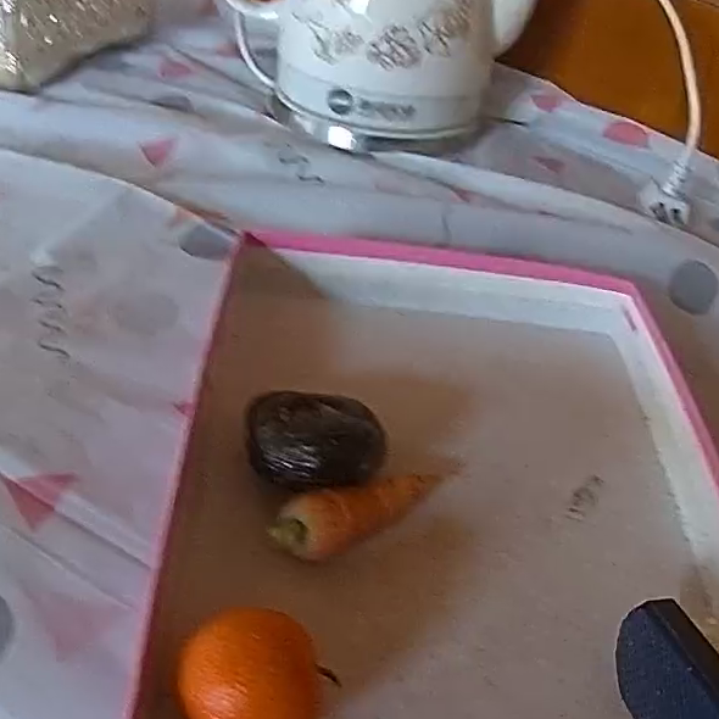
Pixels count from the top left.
Q: Seen from the wrist camera, is moving the white kettle seen at (394, 18) toward the orange seen at (245, 679) a move to the right or to the left?
A: Left
Q: Does the dark wrinkled fruit seen at (306, 442) measure less than 90 millimetres in width? Return a boolean.
A: True
Q: Hey, how would you shift the orange seen at (245, 679) so it ends up where the dark wrinkled fruit seen at (306, 442) is? Use the camera's left/right, up/down and forward/back. Report lengths in millimeters. A rough figure will do.
A: 14 millimetres right / 50 millimetres up / 68 millimetres forward
Q: does moving the dark wrinkled fruit seen at (306, 442) to the white kettle seen at (394, 18) mean bringing it closer to the camera or farther from the camera?
A: Farther
